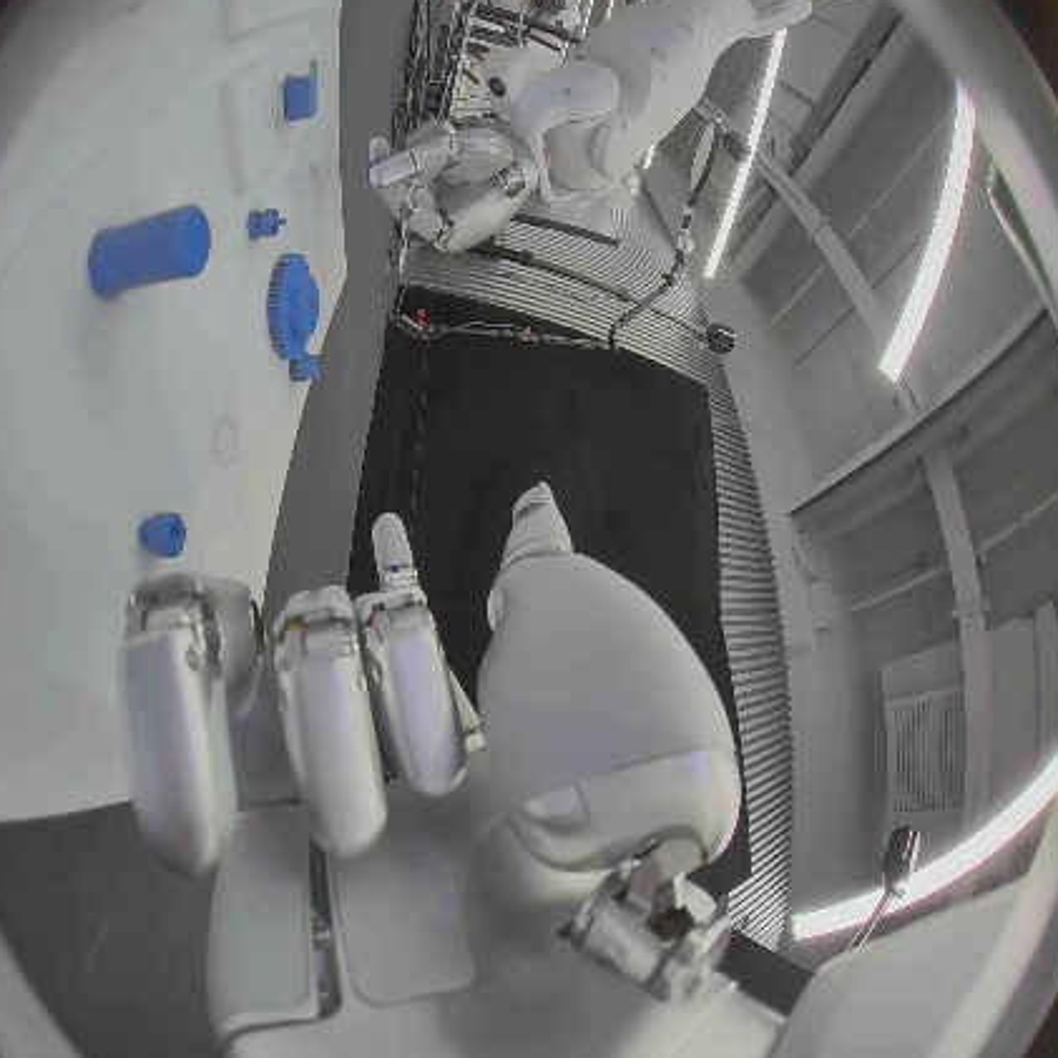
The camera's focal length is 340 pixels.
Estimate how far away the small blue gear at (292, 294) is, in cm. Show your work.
Physical size ≈ 5.9 cm
Edge pixels: (292, 255), (292, 360)
Size in pixels = 360 − 255 = 105 px
Depth = focal length × physical size ÷ size in pixels = 340 × 5.9 ÷ 105 = 19.1 cm
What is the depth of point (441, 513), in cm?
84.4
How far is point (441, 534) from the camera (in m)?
0.837
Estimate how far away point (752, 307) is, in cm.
169.6
